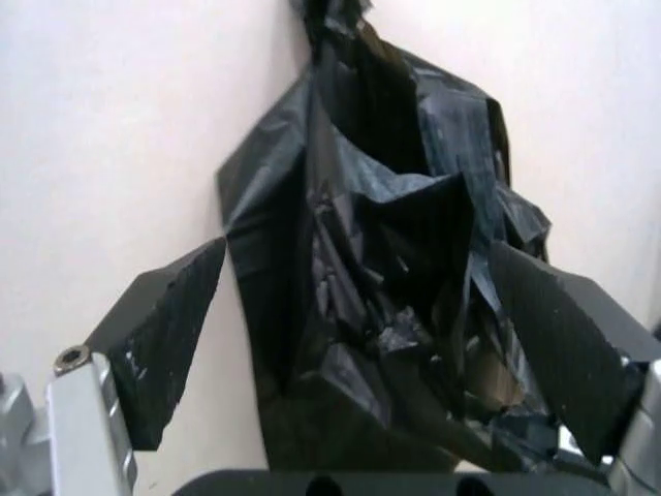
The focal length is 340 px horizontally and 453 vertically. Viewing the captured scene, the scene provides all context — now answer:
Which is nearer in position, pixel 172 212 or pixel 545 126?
pixel 172 212

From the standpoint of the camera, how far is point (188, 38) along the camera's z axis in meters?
0.283

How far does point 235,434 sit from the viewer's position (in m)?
0.361

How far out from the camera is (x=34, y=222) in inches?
9.96

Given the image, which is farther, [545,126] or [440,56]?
[545,126]

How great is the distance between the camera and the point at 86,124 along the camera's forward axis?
10.20 inches

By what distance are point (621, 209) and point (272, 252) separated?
2.610ft

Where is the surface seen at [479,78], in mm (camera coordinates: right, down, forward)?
(206, -177, 455)

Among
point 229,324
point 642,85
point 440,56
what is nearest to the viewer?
point 229,324

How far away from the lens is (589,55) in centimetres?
56.9

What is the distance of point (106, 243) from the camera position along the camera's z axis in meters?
0.278

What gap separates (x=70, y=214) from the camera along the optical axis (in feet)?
0.862

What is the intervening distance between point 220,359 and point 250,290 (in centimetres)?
9.4

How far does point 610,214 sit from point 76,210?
893 mm

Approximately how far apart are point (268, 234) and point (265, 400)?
127 mm

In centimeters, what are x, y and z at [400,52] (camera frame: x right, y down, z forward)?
(7.0, -14.6, 32.7)

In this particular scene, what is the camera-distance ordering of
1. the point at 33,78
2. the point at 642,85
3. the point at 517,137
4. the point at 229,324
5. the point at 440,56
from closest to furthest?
the point at 33,78 < the point at 229,324 < the point at 440,56 < the point at 517,137 < the point at 642,85

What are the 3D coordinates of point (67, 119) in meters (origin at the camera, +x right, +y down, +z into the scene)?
(-0.200, -0.075, 0.253)

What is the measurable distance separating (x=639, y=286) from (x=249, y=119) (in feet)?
3.217

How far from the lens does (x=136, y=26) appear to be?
265 millimetres

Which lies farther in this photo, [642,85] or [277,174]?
[642,85]

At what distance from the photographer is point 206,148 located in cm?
30.4

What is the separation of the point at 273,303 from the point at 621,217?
0.801 meters
